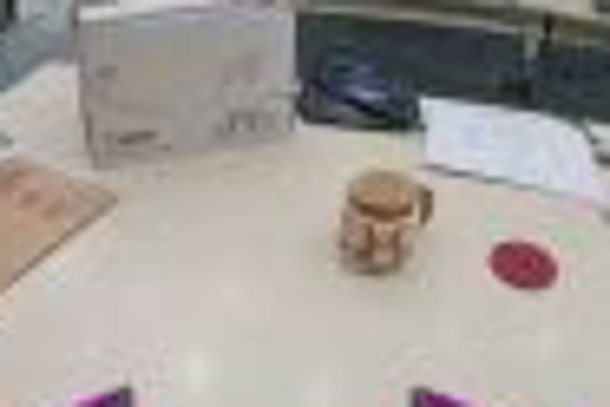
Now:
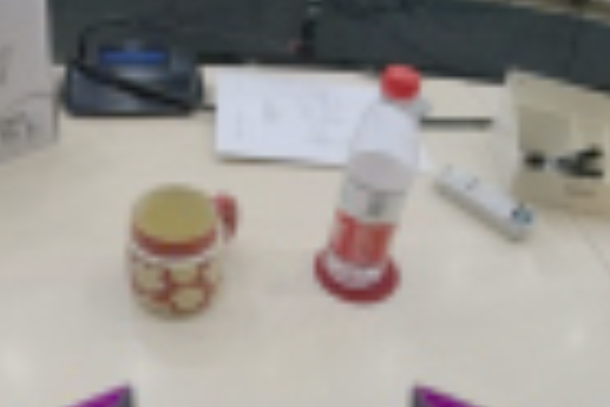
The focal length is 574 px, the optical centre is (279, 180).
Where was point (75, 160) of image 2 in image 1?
[304, 154]
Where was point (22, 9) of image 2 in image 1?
[275, 24]
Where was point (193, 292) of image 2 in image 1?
[388, 252]
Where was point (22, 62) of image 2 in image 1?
[271, 67]
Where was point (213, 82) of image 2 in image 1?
[427, 107]
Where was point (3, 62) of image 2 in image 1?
[254, 64]
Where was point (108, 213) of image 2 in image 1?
[327, 195]
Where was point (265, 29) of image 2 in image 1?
[482, 82]
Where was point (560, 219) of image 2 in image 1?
out of view
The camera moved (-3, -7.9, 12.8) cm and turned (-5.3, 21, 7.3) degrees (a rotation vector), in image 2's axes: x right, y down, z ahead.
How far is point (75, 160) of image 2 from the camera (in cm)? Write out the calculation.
In image 1: (304, 154)
Lens distortion: too large to triangulate
Depth ≈ 69.6 cm
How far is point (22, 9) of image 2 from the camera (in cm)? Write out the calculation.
In image 1: (275, 24)
Lens distortion: too large to triangulate
Depth ≈ 58.5 cm
